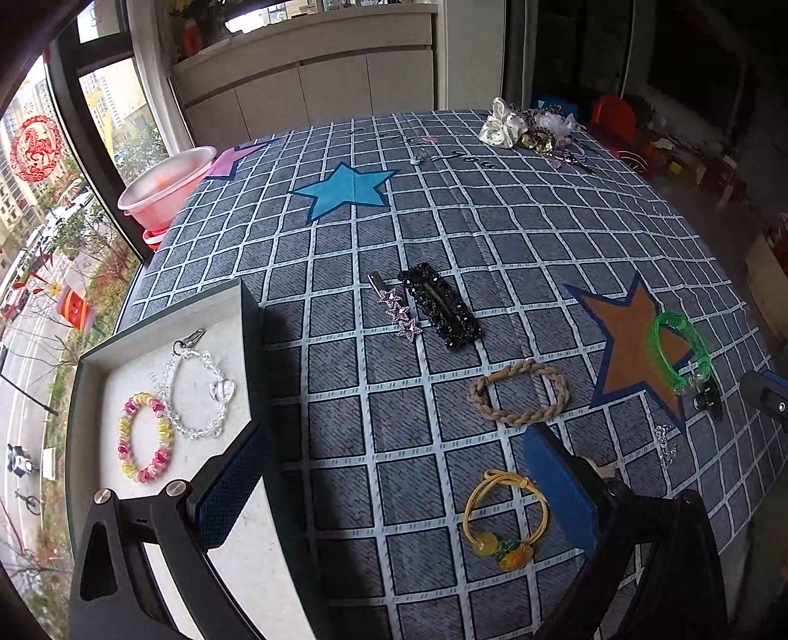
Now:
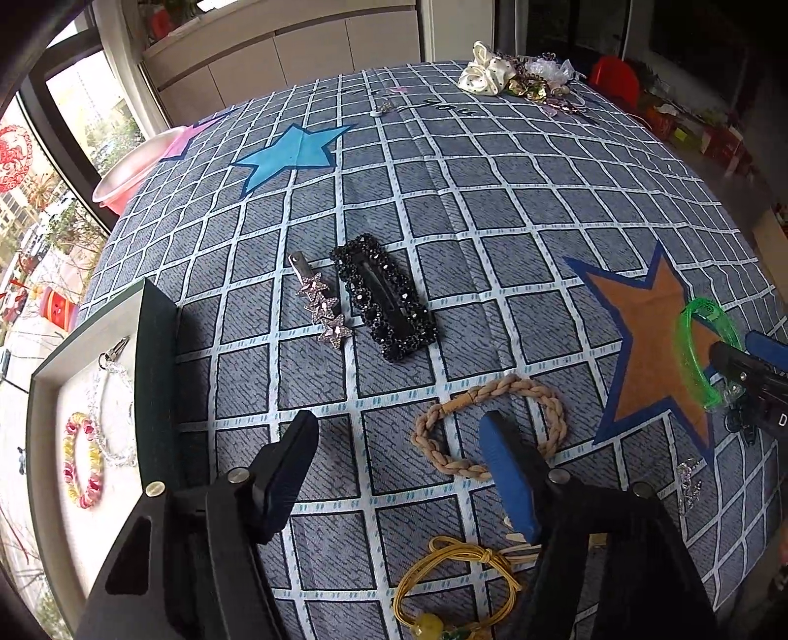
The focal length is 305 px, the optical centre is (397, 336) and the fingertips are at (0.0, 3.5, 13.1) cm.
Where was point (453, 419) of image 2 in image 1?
[494, 388]
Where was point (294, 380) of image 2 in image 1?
[378, 363]
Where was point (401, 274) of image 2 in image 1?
[454, 293]
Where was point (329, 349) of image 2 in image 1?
[404, 342]
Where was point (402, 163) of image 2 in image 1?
[444, 209]
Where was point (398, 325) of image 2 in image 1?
[455, 326]
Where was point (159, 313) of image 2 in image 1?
[252, 309]
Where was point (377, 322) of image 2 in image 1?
[441, 324]
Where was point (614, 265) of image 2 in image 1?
[601, 289]
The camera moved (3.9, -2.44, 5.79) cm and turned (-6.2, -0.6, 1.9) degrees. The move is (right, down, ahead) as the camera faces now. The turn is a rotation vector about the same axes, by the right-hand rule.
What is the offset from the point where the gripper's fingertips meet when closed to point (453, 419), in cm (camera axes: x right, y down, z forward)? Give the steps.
Same point in image 1: (494, 388)
Lens distortion: small
Without the rotation = (494, 388) rotated by (6.2, 0.6, -1.9) degrees = (497, 351)
Parallax in y = 351 − 419 = -68 px
Pixels from centre = 351 − 336 = 15 px
Depth = (focal length × move down − pixels from centre × move ahead) / parallax = (305 × (-2.44) − 15 × 5.79) / (-68) = (-744.2 − 86.85) / (-68) = -831.05 / (-68) = 12.2 cm
Right of the camera = (x − centre x) × depth / focal length = (453 − 397) × 12.2 / 305 = 2.2 cm
Down from the camera = (y − centre y) × depth / focal length = (419 − 336) × 12.2 / 305 = 3.3 cm
From the fingertips = (right, down, depth) − fingertips = (2.2, 3.3, 12.2) − (0.0, 3.5, 13.1) = (2.2, -0.2, -0.9) cm
Between the fingers? maybe
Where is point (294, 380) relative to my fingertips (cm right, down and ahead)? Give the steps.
Same point in image 1: (378, 363)
Lens distortion: small
Without the rotation = (378, 363) rotated by (6.2, 0.6, -1.9) degrees = (382, 330)
Parallax in x = 382 − 294 = 88 px
Pixels from centre = 382 − 397 = -15 px
Depth = (focal length × move right − pixels from centre × move ahead) / parallax = (305 × 3.9 − (-15) × 5.79) / 88 = (1189.5 − (-86.85)) / 88 = 1276.35 / 88 = 14.5 cm
Right of the camera ≈ -5.2 cm
Down from the camera ≈ 2.2 cm
From the fingertips = (right, down, depth) − fingertips = (-5.2, 2.2, 14.5) − (0.0, 3.5, 13.1) = (-5.2, -1.3, 1.4) cm
Between the fingers? no
